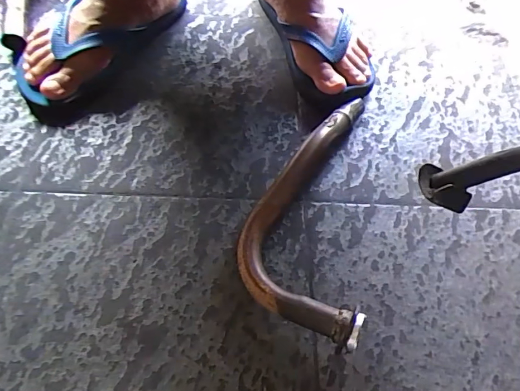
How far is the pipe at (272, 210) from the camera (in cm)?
43.7
